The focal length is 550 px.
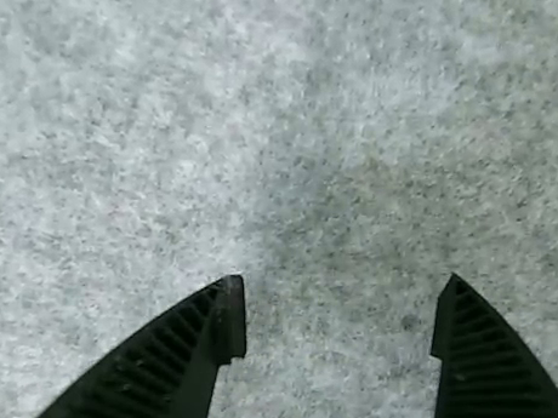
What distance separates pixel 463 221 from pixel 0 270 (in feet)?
0.37

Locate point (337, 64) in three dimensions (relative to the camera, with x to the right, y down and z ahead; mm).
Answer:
(13, -31, 119)

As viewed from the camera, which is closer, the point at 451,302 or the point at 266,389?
the point at 451,302

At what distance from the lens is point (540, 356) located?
0.14m

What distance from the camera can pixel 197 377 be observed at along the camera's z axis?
10.3cm

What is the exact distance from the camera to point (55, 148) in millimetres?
124

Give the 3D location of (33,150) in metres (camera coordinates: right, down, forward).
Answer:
(-0.056, -0.013, 0.124)

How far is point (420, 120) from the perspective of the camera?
0.409 feet

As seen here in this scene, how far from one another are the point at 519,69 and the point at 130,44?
8.5 cm

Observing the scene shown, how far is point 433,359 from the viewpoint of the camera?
0.467ft

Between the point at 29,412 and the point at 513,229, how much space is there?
0.13 m

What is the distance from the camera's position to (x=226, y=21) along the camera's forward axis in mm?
116

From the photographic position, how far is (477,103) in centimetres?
12.4

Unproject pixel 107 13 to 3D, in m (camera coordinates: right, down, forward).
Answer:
(-0.036, -0.041, 0.116)

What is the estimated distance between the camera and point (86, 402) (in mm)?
87

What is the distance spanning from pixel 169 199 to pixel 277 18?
47 mm

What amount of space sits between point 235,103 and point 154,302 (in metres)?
0.05

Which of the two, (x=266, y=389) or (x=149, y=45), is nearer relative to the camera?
(x=149, y=45)

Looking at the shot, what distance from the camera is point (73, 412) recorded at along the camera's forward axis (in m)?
0.09

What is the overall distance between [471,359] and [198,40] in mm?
83
